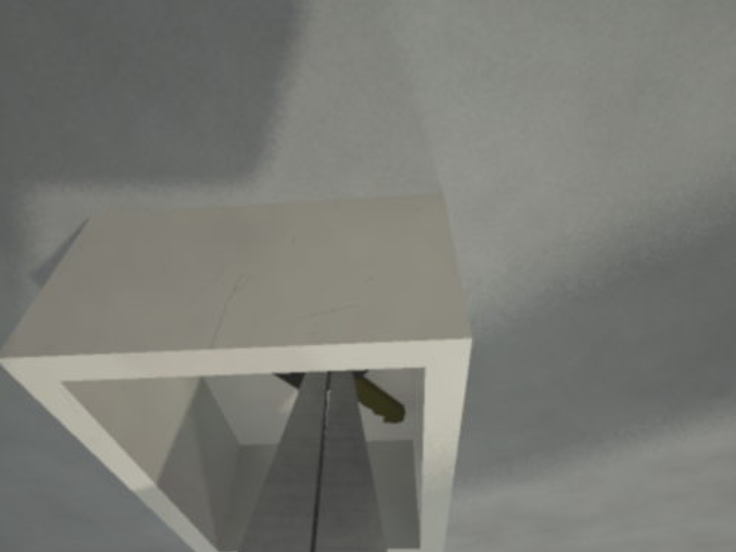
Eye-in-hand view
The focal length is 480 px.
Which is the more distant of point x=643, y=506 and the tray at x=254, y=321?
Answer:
Between point x=643, y=506 and the tray at x=254, y=321, the more distant from the lens is point x=643, y=506.
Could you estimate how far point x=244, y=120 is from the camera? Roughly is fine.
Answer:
Point x=244, y=120 sits 8 centimeters from the camera.
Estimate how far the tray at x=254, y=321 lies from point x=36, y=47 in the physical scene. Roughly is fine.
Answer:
As the crow flies, point x=36, y=47 to the tray at x=254, y=321 is 5 centimeters.
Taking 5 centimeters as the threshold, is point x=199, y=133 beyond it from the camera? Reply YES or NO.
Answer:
YES
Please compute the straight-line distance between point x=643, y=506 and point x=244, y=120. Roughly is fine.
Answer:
Point x=244, y=120 lies at a distance from point x=643, y=506 of about 22 centimeters.
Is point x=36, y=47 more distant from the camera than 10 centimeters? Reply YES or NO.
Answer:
NO
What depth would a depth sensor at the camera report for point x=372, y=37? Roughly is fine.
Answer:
The camera is separated from point x=372, y=37 by 7 centimeters.
